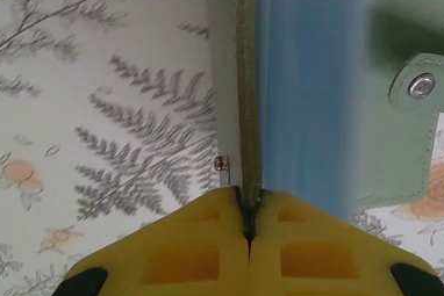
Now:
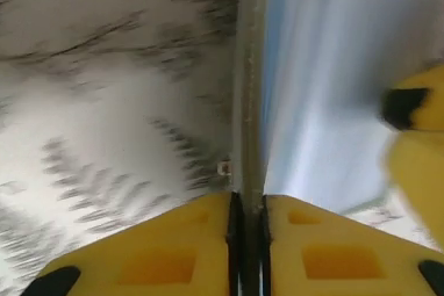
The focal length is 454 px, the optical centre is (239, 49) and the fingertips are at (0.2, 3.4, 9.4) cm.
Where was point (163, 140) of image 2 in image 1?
[199, 40]
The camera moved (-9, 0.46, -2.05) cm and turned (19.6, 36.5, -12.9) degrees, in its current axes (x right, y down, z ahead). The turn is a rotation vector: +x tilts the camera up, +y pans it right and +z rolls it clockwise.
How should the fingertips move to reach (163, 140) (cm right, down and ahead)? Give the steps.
In image 1: (199, 40)
Lens distortion: small
Corrected for the turn = (199, 40) rotated by (-19.6, -36.5, 12.9) degrees = (-196, 175)
Disparity in x = -196 − 163 = -359 px
Pixels from centre = -196 − 239 = -435 px
Depth = (focal length × move right − pixels from centre × move ahead) ÷ disparity = (454 × (-9) − (-435) × (-2.05)) ÷ (-359) = (-4086 − 891.75) ÷ (-359) = -4977.75 ÷ (-359) = 13.9 cm
Right of the camera = (x − centre x) × depth ÷ focal length = (163 − 239) × 13.9 ÷ 454 = -2.3 cm
Down from the camera = (y − centre y) × depth ÷ focal length = (140 − 49) × 13.9 ÷ 454 = 2.8 cm
Offset = (right, down, depth) − fingertips = (-2.3, 2.8, 13.9) − (0.2, 3.4, 9.4) = (-2.5, -0.6, 4.5) cm
Is that point where the fingertips would close? no
